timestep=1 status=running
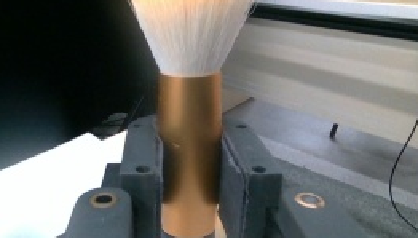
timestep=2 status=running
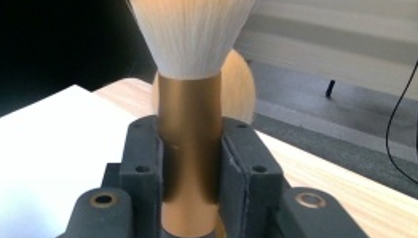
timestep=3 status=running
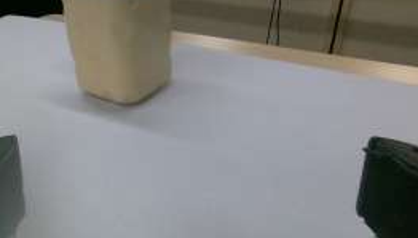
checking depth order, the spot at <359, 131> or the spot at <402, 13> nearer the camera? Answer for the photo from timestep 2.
the spot at <402, 13>
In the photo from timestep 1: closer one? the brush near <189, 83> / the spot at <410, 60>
the brush near <189, 83>
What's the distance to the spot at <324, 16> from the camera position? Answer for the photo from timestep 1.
36.4 in
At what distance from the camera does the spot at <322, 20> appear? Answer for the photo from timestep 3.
56.3 in
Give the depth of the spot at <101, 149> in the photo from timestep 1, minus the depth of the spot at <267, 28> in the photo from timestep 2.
-38.8 in
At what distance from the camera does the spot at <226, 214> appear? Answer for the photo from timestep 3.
8.6 in
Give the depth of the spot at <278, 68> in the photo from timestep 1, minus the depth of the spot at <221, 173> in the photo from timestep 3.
48.8 in
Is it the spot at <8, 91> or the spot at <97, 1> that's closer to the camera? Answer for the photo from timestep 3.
the spot at <97, 1>
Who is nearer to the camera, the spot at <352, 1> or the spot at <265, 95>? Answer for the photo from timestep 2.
the spot at <352, 1>
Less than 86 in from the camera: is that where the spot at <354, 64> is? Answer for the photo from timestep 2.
yep
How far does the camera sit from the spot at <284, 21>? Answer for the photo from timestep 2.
55.5 in
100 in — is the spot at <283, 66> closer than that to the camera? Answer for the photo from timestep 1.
yep
